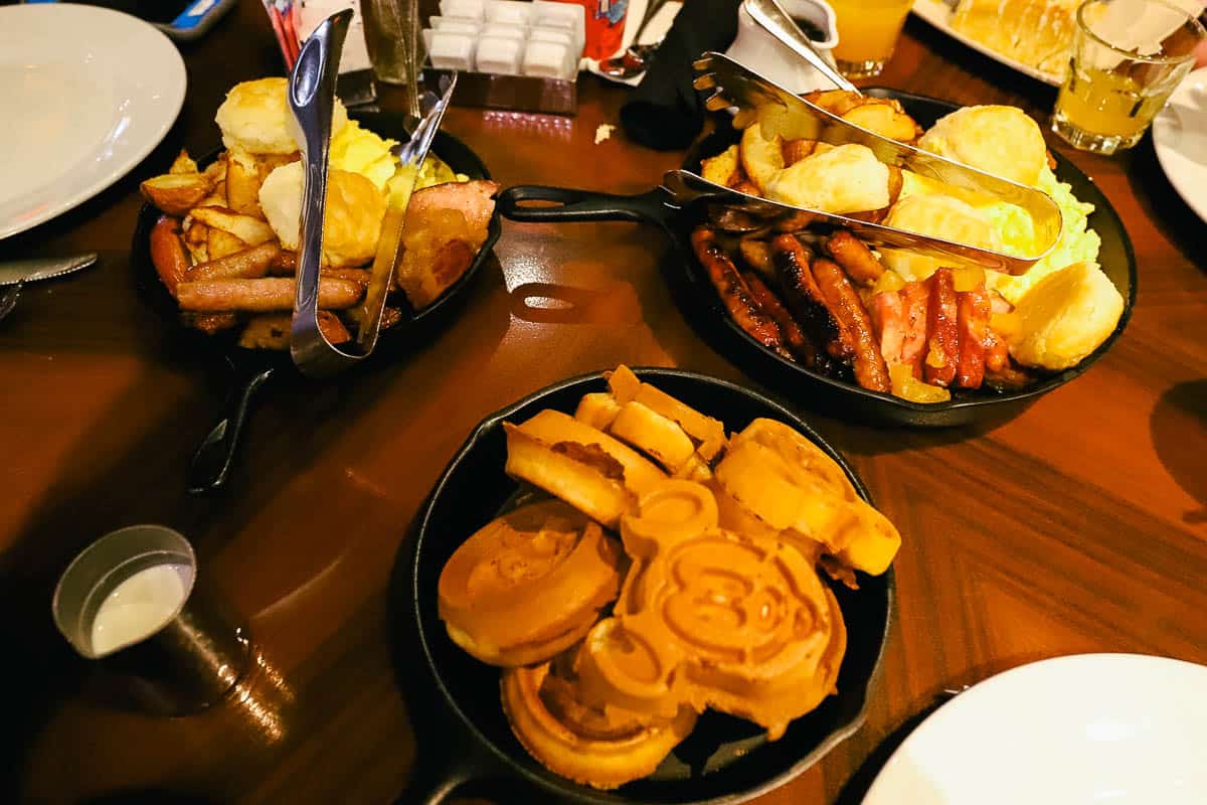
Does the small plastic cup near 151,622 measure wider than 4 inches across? No.
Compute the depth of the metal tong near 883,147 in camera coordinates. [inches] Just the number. 19.8
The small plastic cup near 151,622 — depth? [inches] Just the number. 13.6
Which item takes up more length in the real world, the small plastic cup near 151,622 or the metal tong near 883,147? metal tong
